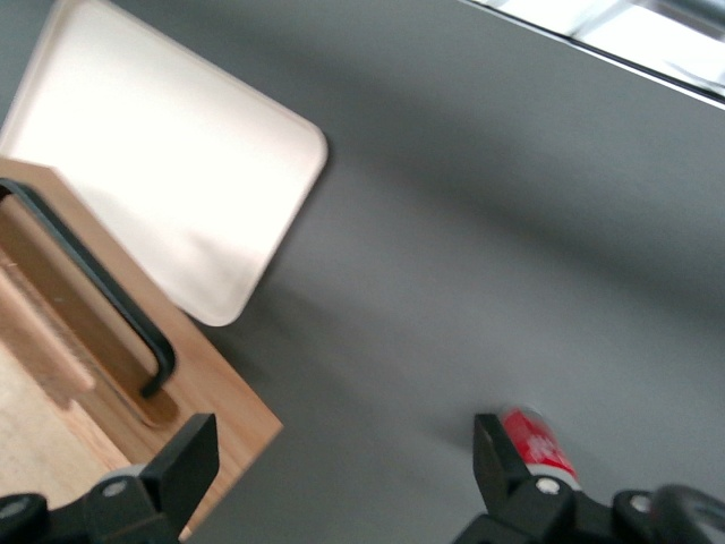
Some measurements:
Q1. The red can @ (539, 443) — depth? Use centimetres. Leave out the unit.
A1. 41.0

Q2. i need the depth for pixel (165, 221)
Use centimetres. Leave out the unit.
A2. 53.1

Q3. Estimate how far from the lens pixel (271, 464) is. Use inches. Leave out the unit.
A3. 21.4

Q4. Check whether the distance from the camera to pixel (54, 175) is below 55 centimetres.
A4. Yep.

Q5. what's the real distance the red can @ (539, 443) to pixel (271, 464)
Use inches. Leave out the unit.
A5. 12.7

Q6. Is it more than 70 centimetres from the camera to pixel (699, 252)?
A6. Nope.

